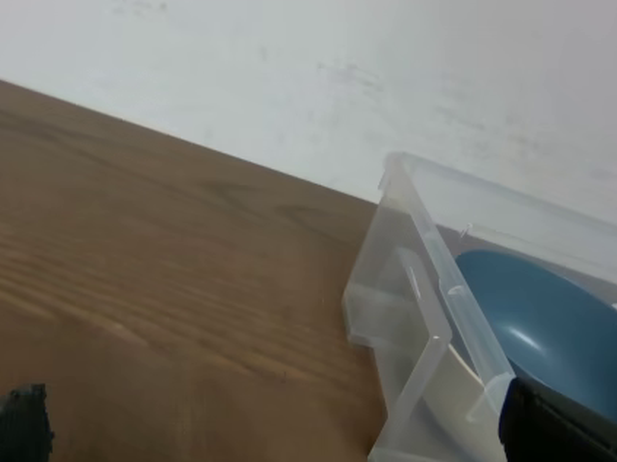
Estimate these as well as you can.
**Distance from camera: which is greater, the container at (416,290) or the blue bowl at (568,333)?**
The blue bowl.

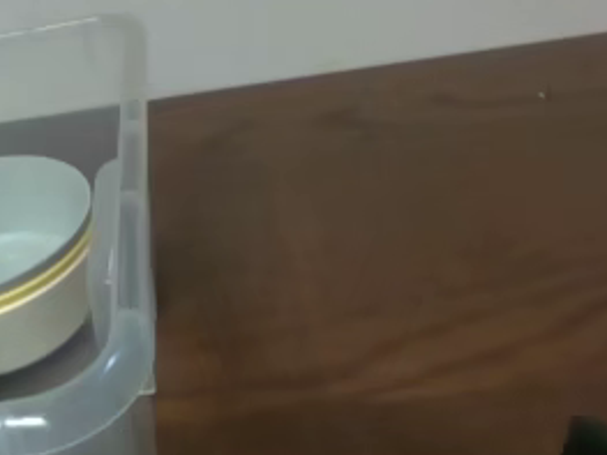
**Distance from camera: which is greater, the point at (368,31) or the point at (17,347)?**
The point at (368,31).

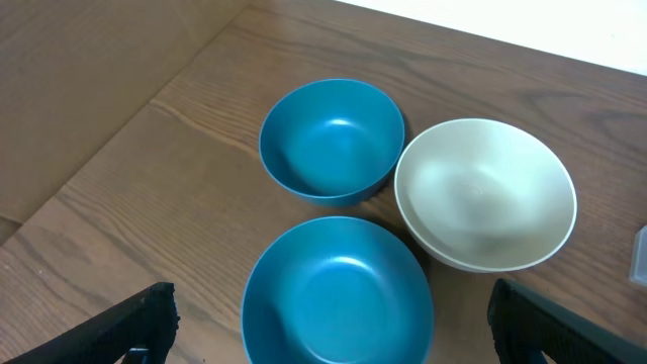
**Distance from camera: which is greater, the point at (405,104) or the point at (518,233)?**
The point at (405,104).

